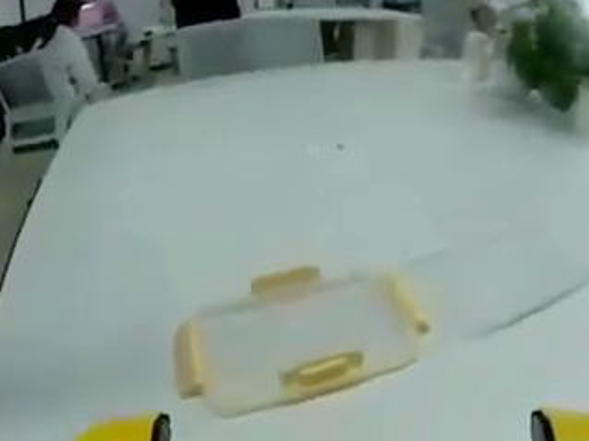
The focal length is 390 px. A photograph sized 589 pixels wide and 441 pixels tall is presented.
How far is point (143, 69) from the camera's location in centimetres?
345.4

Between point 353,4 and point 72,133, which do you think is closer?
point 72,133

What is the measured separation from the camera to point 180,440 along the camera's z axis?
23.8 centimetres

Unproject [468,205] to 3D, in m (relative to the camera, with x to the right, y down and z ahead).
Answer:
(0.216, -0.020, 0.458)

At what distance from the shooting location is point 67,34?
5.486 ft

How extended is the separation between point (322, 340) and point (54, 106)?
6.450 ft

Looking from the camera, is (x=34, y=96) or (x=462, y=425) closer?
(x=462, y=425)

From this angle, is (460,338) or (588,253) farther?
(588,253)

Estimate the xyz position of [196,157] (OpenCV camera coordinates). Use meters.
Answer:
(-0.155, -0.098, 0.598)

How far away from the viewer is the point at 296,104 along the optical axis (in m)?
0.80

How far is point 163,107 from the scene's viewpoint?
839mm

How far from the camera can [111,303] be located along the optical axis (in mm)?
349

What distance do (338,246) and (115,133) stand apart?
0.56m

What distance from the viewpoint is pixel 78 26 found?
217.9cm

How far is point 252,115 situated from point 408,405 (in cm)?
62.7

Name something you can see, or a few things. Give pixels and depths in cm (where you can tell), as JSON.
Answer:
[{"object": "white table", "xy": [359, 178], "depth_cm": 52.1}, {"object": "clear plastic food container", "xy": [301, 345]}, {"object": "potted plant", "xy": [575, 61], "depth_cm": 60.3}]

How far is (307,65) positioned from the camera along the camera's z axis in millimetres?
1124

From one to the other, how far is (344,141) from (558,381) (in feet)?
1.57
